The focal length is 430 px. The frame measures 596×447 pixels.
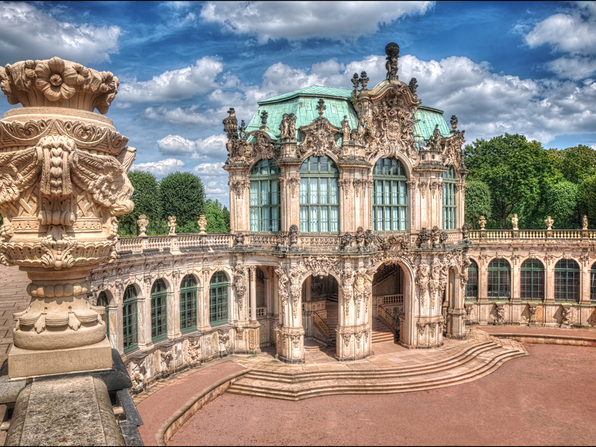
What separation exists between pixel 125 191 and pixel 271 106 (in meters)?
24.6

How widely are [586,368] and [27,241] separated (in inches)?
1064

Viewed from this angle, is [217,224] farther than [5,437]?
Yes

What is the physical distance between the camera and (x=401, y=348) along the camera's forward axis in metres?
29.1

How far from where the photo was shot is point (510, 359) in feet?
93.0

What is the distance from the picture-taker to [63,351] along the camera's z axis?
241 inches

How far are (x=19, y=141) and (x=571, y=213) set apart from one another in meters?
51.9

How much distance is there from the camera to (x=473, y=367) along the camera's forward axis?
26.2 m

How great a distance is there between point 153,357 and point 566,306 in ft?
103

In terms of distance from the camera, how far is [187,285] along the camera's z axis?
26.4 metres

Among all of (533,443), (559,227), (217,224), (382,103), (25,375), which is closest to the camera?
(25,375)

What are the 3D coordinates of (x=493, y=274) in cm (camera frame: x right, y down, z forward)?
(1635, 431, 3633)

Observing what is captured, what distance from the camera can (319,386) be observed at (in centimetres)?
2309

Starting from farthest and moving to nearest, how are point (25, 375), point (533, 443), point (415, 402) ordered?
point (415, 402)
point (533, 443)
point (25, 375)

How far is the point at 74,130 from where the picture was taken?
19.6ft

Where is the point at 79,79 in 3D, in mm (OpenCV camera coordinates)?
(-3086, -2027, 6063)

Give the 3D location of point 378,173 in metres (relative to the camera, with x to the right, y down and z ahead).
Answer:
(5.32, -3.31, 28.52)

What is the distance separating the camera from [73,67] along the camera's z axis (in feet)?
19.8

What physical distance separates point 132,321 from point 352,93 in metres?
19.6

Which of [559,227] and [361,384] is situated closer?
[361,384]

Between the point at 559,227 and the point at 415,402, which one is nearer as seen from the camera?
the point at 415,402

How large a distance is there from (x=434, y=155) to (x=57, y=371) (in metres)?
27.3

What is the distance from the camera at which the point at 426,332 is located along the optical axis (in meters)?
29.1
